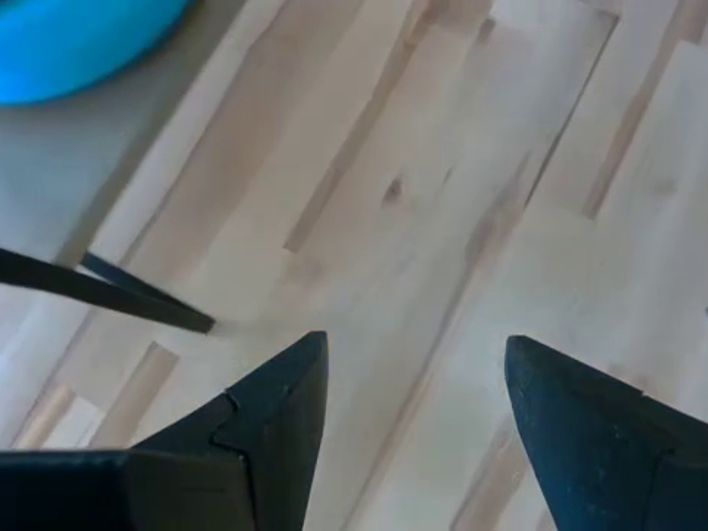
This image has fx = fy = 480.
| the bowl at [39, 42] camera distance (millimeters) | 148 |
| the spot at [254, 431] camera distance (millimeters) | 64 |
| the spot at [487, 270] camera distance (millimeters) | 305 |
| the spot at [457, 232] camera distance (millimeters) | 313 |
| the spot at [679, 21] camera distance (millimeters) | 332 |
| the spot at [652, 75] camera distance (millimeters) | 324 |
